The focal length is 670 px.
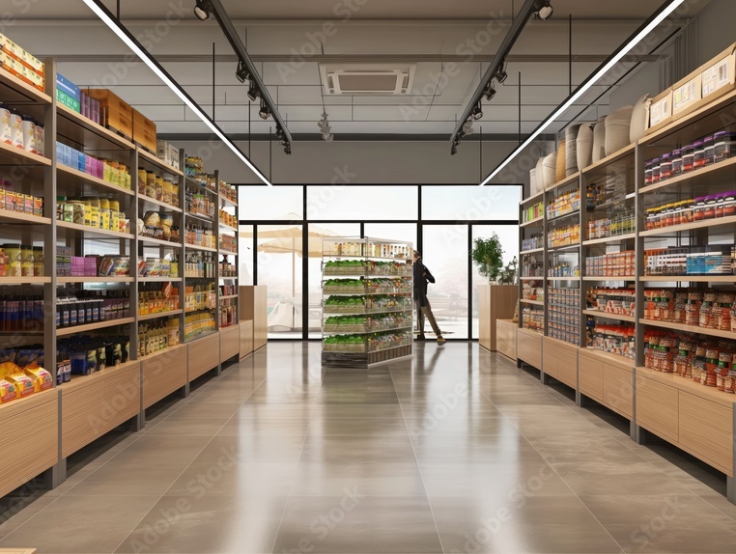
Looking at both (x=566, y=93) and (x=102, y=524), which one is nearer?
(x=102, y=524)

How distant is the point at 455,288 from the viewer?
14.7 m

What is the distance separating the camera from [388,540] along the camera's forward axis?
3.54 meters

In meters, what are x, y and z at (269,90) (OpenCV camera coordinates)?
(-1.56, -2.99, 10.63)

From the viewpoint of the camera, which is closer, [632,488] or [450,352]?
[632,488]

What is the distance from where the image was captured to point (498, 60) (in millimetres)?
6889

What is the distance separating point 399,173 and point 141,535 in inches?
438

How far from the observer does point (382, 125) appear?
1331 cm

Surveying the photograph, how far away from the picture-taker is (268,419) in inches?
257

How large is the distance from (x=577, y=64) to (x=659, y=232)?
4597 mm

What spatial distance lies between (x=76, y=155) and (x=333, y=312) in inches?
225

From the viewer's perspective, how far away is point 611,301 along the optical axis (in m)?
6.72

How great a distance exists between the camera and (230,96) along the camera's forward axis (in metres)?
11.1

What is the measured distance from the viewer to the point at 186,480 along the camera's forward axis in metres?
4.63

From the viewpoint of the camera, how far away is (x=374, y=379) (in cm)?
909

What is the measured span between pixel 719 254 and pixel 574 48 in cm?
505

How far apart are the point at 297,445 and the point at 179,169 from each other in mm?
3896

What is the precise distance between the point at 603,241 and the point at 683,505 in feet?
10.9

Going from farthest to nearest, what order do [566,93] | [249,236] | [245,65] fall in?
[249,236] → [566,93] → [245,65]

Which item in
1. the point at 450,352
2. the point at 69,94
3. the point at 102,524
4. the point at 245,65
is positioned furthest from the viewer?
the point at 450,352

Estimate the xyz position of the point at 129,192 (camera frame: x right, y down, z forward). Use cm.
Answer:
(-219, -78, 621)

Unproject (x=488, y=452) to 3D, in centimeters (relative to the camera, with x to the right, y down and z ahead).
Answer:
(95, 138, 527)

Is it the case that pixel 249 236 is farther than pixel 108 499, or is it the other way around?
pixel 249 236
